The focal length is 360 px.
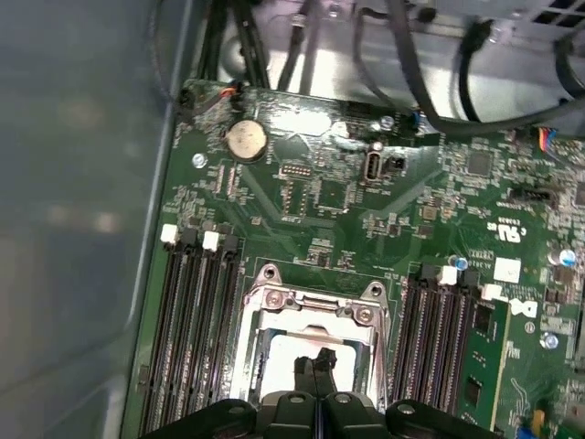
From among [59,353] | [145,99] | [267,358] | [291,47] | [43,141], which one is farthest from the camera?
[291,47]

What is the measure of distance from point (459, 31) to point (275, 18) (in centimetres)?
10.8

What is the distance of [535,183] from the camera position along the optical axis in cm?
19.3

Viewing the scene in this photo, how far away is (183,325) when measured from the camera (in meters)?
0.189

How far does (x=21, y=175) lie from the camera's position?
3.88 inches

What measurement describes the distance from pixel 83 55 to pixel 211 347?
5.64 inches

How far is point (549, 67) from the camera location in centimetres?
20.9

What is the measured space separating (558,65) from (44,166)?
9.17 inches

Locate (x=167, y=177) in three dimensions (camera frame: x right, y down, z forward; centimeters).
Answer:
(-6.7, -2.5, 19.5)

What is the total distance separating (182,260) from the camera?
190 mm

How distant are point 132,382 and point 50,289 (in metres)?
0.095

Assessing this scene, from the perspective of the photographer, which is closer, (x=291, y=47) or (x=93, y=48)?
(x=93, y=48)

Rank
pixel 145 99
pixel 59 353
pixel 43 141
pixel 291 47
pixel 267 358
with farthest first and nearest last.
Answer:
pixel 291 47, pixel 267 358, pixel 145 99, pixel 59 353, pixel 43 141

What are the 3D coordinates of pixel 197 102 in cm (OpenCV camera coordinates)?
(-5.1, -6.6, 19.7)

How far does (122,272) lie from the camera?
0.168m

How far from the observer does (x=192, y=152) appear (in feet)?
0.642

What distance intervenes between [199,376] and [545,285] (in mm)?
189

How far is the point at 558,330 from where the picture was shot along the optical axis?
0.621ft

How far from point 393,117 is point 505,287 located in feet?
0.356

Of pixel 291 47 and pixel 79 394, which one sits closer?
pixel 79 394

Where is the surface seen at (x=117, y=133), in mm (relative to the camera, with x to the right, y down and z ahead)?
(-70, -36, 144)

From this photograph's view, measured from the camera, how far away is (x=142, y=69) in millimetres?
155

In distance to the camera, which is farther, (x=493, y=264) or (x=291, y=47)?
(x=291, y=47)
